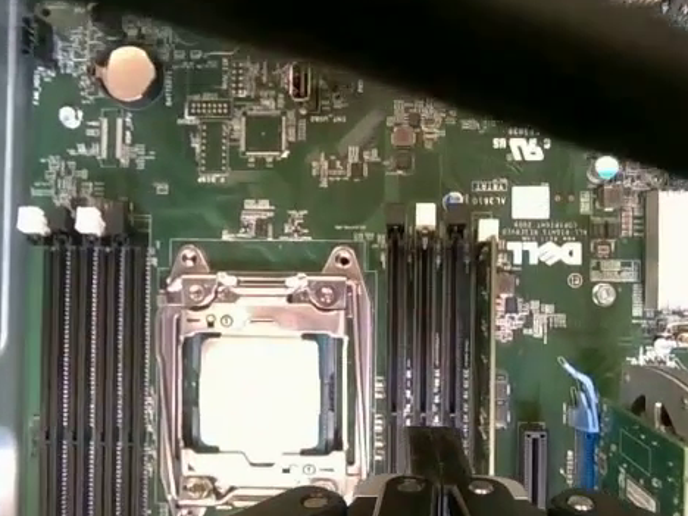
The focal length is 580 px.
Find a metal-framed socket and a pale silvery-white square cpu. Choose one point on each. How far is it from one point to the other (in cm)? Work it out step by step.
Metal-framed socket: at (263, 297), depth ≈ 20.3 cm
Pale silvery-white square cpu: at (258, 402), depth ≈ 20.2 cm
Difference across the image ≈ 3.6 cm
Depth difference = 20.3 − 20.2 = 0.1 cm
Straight-line distance = √(difference across the image² + depth difference²) = √(3.6² + 0.1²) = 3.6 cm
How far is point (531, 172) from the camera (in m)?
0.207
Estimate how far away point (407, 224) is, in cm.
19.4
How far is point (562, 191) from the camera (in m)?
0.206
